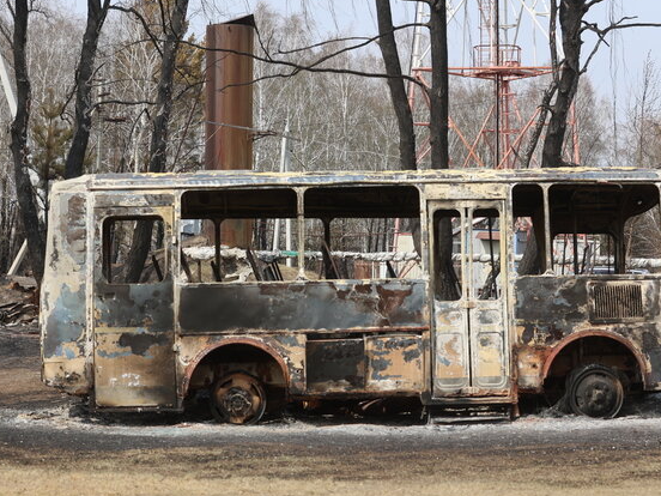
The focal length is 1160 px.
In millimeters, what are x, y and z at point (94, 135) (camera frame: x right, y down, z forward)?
(-11099, -5254, 54792)

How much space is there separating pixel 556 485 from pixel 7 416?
24.9 feet

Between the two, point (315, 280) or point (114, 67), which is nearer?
point (315, 280)

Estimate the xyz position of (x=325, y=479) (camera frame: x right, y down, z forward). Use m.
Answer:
(-0.05, 1.94, 9.75)

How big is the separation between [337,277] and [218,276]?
1442 millimetres

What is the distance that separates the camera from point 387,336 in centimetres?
1300

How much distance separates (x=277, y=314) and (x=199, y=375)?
117cm

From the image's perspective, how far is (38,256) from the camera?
18632 millimetres

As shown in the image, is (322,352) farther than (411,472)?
Yes

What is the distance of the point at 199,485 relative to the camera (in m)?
9.42

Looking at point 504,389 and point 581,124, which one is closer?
point 504,389

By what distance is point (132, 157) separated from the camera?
43057mm

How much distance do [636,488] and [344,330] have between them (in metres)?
4.62

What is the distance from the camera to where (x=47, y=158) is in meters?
42.7

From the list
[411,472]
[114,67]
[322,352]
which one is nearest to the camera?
[411,472]

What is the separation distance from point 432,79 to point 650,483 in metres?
9.31

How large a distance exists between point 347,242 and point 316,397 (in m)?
43.5

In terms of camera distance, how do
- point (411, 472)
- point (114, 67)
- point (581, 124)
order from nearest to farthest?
point (411, 472), point (114, 67), point (581, 124)

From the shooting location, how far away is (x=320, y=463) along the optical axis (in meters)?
10.7

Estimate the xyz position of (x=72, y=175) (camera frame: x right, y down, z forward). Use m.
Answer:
(-4.01, -1.12, 18.12)

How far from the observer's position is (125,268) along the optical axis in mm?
16836

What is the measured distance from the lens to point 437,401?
13009 mm

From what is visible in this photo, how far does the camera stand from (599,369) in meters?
13.2
